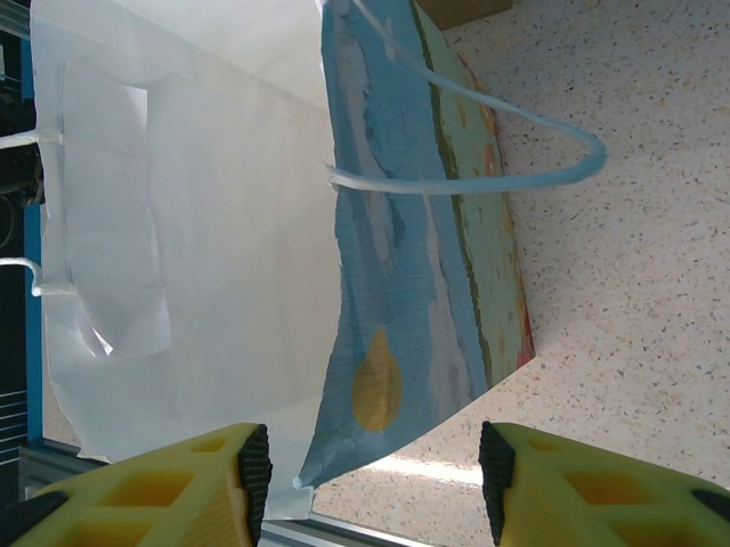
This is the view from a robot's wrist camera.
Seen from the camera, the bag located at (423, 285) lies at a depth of 172 mm.
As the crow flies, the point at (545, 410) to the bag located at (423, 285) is 214 mm.
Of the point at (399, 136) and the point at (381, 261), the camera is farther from the point at (399, 136).
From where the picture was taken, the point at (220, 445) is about 80 mm away.
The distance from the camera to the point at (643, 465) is 70 mm.
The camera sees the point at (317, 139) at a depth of 331 mm.
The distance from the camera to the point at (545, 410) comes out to 329 mm.
